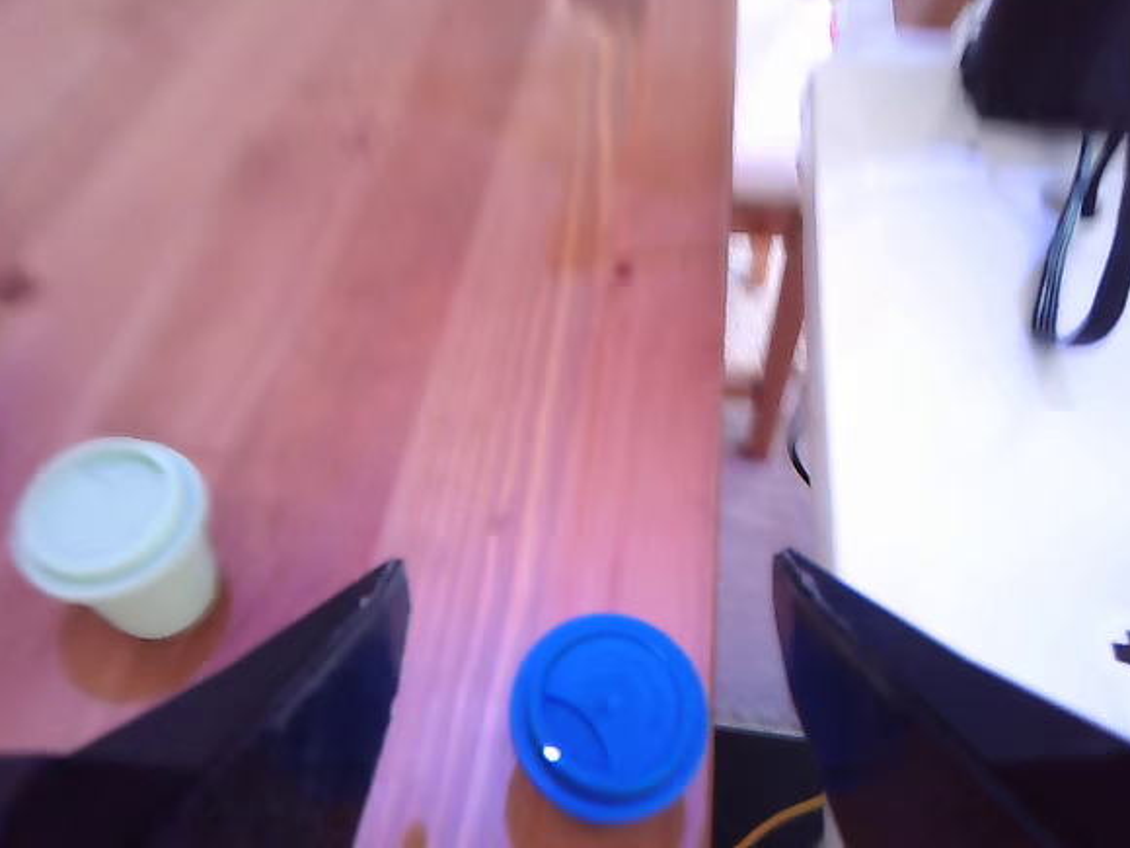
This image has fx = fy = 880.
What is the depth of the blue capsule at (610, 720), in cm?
16.1
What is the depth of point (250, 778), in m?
0.080
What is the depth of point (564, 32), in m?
0.378
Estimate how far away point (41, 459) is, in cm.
23.5
